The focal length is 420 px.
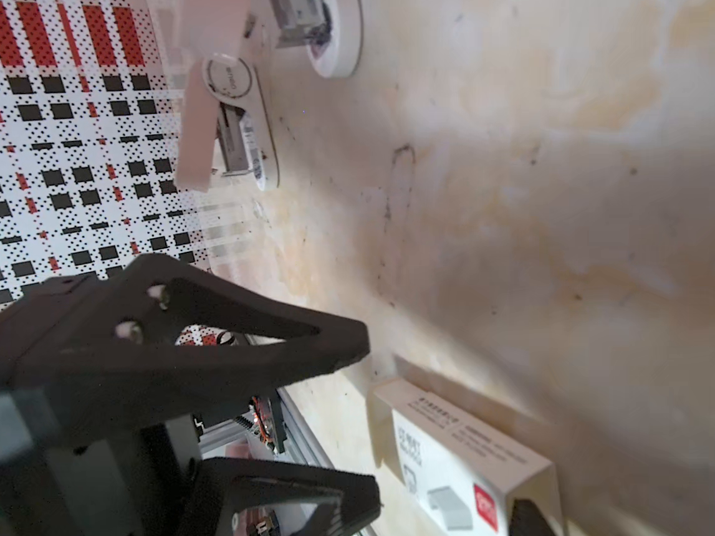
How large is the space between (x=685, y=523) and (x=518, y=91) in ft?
0.262

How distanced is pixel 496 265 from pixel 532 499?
50 millimetres

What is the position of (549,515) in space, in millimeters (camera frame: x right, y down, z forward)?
(45, 54, 89)

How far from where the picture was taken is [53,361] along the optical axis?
0.101m

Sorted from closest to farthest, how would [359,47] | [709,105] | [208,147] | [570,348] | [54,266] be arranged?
[709,105] → [570,348] → [359,47] → [208,147] → [54,266]

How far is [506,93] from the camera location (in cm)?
8.2

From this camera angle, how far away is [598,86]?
0.064 m

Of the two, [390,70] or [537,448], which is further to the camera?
[390,70]

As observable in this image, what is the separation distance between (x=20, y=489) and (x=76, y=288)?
5.4 centimetres

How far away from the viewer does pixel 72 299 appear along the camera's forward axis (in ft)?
0.433

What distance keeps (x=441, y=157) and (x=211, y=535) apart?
14.6 cm

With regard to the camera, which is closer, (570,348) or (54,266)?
(570,348)

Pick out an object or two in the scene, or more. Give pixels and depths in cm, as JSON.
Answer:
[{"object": "table", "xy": [652, 186], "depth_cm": 5.9}, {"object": "pink stapler", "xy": [201, 126], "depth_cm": 23.1}]

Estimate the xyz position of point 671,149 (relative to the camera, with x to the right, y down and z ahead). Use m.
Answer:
(0.046, -0.016, 0.056)

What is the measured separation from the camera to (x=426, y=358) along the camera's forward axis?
13.6 cm

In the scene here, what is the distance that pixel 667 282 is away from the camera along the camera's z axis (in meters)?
0.059

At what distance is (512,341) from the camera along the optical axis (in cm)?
9.5

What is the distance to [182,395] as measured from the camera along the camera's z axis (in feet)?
0.359
